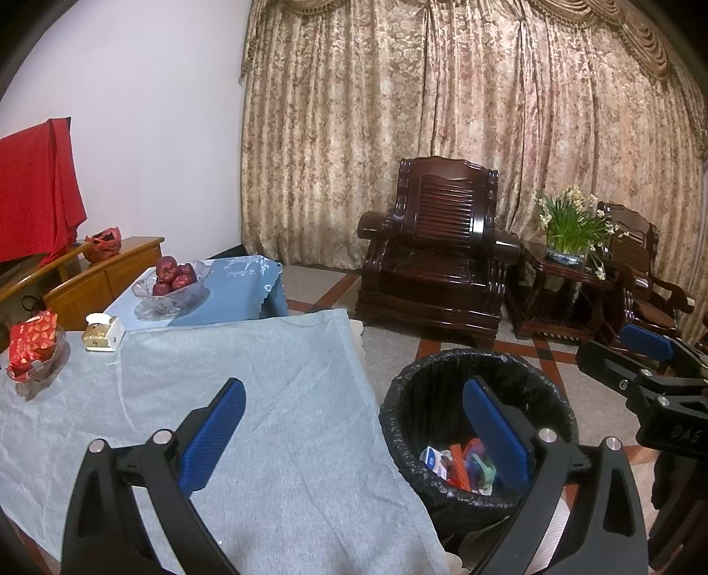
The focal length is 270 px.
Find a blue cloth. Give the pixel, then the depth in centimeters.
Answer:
[238,292], 79.6 centimeters

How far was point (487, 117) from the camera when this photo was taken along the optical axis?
145.2cm

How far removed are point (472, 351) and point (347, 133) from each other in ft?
6.58

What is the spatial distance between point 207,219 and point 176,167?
0.57 metres

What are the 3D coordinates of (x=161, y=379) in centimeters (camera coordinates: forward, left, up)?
(42.5, 38.5, -15.6)

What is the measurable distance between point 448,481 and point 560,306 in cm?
175.6

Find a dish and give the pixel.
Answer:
(53, 366)

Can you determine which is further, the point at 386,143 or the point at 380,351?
the point at 386,143

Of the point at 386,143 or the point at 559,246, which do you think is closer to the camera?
the point at 559,246

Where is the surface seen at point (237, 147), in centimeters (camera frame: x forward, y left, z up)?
(210.6, 110.6, 146.6)

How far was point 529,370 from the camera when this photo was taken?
0.43 metres

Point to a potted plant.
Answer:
(571, 230)

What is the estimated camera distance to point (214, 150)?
185.5cm

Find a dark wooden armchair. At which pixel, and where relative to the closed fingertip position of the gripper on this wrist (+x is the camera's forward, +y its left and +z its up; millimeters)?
[442, 252], offset (1597, -591, 359)

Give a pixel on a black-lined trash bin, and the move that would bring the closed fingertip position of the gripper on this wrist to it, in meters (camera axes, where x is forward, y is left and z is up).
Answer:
(398, 398), offset (0.268, -0.069, -0.116)

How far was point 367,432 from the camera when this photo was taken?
355mm

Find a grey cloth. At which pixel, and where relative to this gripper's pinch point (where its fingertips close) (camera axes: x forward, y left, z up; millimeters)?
(265,398), offset (289, 149, -129)

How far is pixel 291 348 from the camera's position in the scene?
0.54m

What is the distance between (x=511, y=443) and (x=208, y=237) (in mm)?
2487

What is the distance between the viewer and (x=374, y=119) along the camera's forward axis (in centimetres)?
174.1

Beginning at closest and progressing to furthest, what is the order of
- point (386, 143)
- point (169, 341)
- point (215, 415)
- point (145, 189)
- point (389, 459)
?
1. point (215, 415)
2. point (389, 459)
3. point (169, 341)
4. point (145, 189)
5. point (386, 143)

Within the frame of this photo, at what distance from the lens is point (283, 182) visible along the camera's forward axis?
7.085 ft

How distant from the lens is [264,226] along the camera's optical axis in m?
2.39
